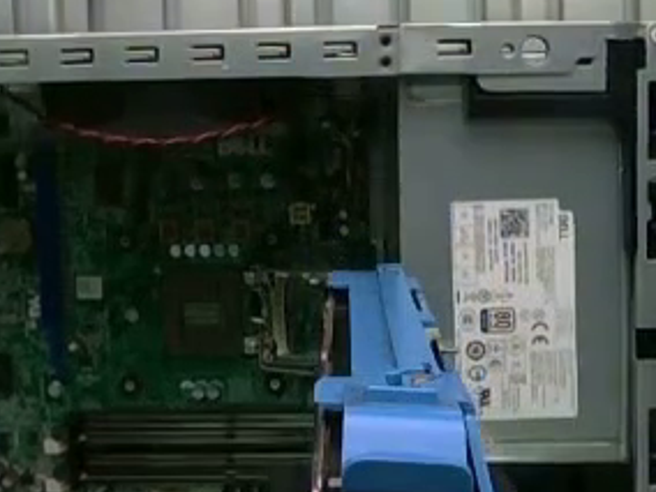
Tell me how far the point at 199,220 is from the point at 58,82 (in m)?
0.160

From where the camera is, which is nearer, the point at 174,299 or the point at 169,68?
the point at 169,68

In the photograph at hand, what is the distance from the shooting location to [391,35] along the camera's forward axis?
0.296 meters

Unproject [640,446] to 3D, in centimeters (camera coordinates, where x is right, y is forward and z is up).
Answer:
(10.7, 31.9, -6.8)

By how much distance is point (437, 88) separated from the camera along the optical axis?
0.312 metres

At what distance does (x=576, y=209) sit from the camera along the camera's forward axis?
31.7 cm

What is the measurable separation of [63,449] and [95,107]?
22.2 cm

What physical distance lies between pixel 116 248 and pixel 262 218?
0.249ft

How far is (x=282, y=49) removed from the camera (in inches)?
11.71

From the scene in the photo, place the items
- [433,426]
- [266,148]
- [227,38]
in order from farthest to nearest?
[266,148]
[227,38]
[433,426]

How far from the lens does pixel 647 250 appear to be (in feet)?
1.013

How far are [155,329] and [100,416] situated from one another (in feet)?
0.175

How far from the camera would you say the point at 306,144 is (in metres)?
0.457

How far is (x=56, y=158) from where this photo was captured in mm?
461

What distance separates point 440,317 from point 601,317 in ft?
0.185

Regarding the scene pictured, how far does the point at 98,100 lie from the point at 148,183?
148mm

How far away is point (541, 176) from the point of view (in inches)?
12.42

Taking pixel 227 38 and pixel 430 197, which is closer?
pixel 227 38

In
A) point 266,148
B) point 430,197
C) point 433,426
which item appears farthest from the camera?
point 266,148

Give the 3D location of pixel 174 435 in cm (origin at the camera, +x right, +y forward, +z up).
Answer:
(-7.9, 47.9, -9.6)

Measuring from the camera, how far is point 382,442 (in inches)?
4.87

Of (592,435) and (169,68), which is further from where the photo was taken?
(592,435)

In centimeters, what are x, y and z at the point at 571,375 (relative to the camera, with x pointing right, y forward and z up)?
(8.5, 32.5, -4.5)
